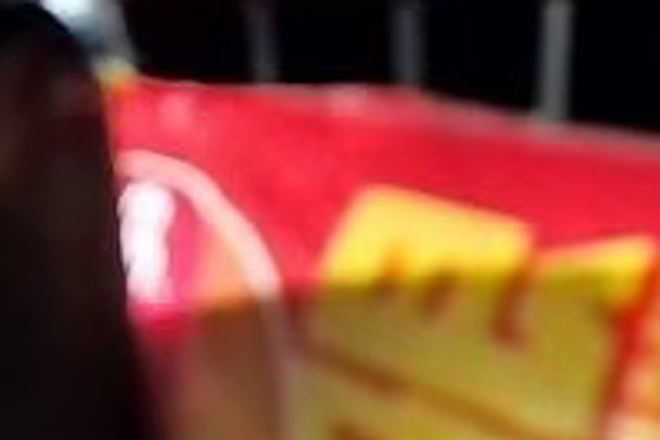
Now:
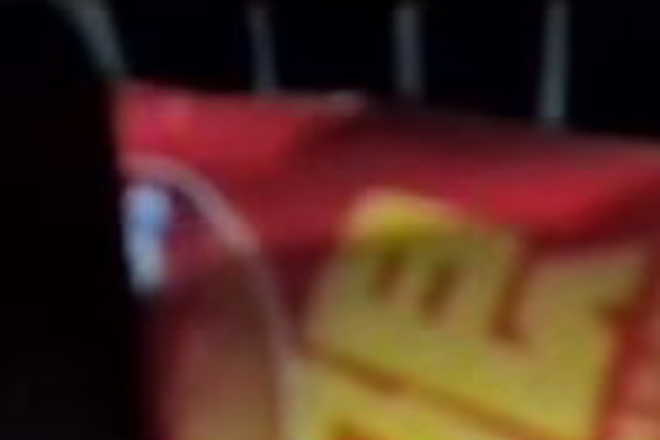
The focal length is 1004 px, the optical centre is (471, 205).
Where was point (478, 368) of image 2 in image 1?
moved
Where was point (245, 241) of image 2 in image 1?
moved
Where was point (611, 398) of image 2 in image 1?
moved
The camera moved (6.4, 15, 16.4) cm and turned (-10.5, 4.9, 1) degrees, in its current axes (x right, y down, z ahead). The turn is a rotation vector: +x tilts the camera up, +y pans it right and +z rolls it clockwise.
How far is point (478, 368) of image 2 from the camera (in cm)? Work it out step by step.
Match in image 1: it moved, so can't triangulate
Depth ≈ 7.4 cm
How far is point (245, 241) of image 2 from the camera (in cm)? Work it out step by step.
Match in image 1: it moved, so can't triangulate
Depth ≈ 8.1 cm
